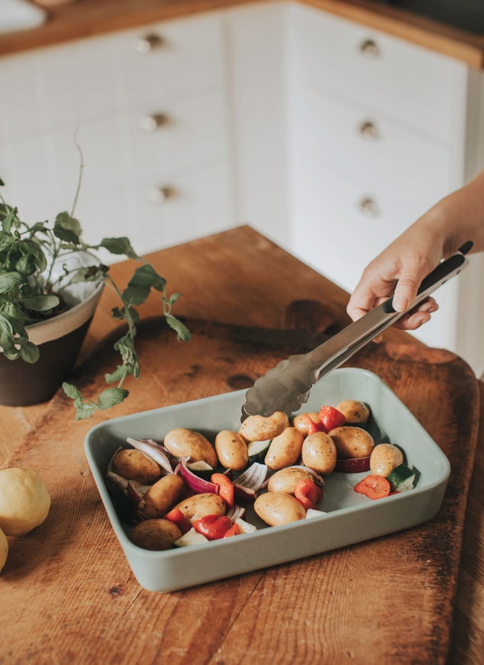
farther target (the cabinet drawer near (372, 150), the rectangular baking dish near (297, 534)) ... The cabinet drawer.
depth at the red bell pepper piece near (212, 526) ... 1079mm.
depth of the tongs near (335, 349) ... 1183mm.
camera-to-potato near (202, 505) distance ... 1103mm.
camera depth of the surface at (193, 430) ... 1206mm.
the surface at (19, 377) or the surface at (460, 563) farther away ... The surface at (19, 377).
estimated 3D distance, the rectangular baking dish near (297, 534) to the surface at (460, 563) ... 162mm.
